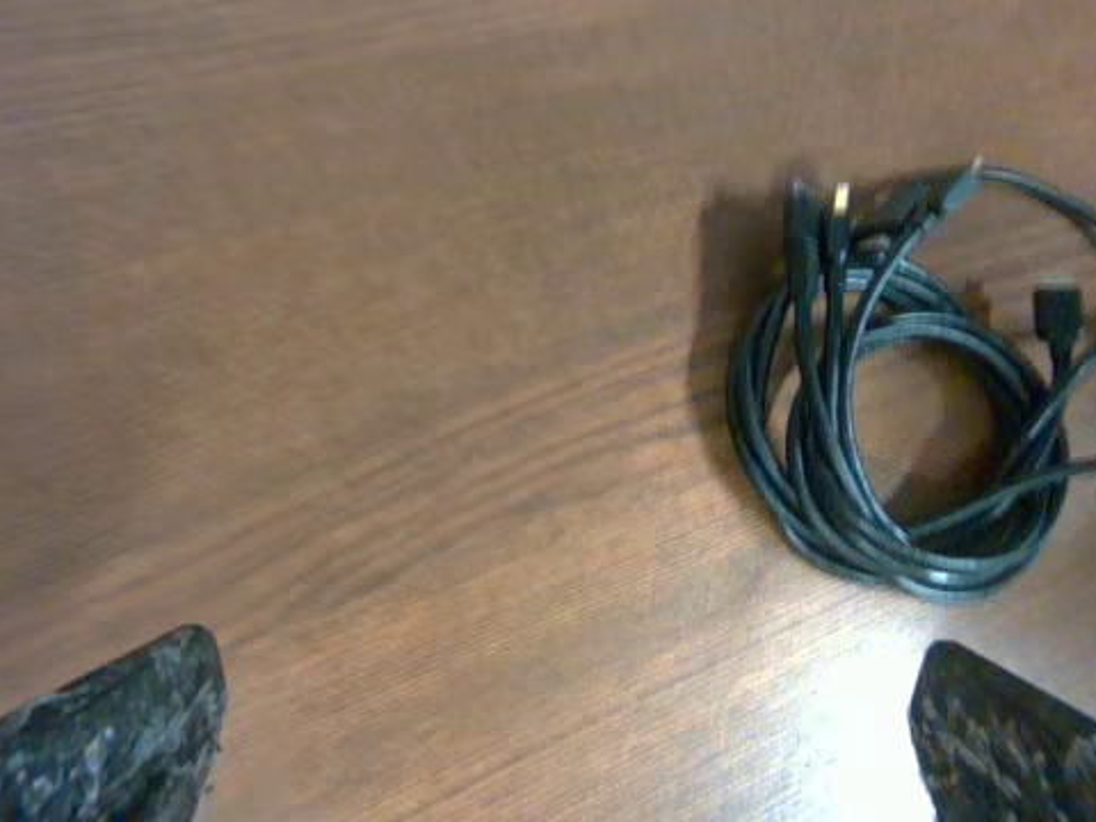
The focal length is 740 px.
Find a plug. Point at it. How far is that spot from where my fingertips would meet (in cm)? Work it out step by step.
Where the fingertips would meet: at (576, 675), depth ≈ 9.5 cm
Plug: at (1056, 295), depth ≈ 28.0 cm
Forward = object depth − fingertip depth = 28.0 − 9.5 = 18.5 cm
Right of the fingertips ≈ 18.1 cm
Down from the fingertips ≈ -7.9 cm
Total distance = √(forward² + right² + down²) = √(18.5² + 18.1² + (-7.9)²) = 27.1 cm
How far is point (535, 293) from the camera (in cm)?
25.5
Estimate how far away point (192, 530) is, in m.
0.21
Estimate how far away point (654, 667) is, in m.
0.23
